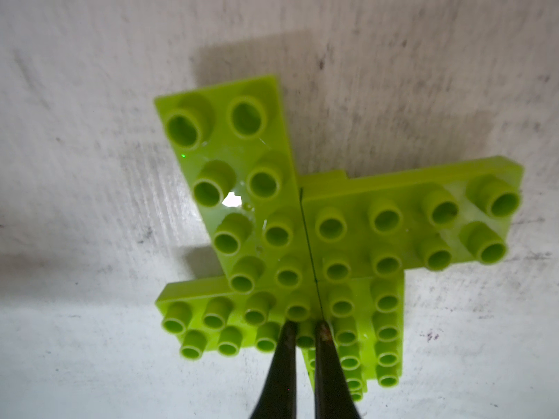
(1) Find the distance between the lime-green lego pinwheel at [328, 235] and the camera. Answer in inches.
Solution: Approximately 2.9 inches.
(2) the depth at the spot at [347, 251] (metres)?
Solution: 0.079 metres, roughly.
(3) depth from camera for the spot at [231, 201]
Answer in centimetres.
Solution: Around 7.5 centimetres.
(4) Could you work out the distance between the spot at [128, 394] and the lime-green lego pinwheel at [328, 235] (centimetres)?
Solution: approx 18.1 centimetres
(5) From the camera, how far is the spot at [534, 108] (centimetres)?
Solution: I'd say 7.0 centimetres.
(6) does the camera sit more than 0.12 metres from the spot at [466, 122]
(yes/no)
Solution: No
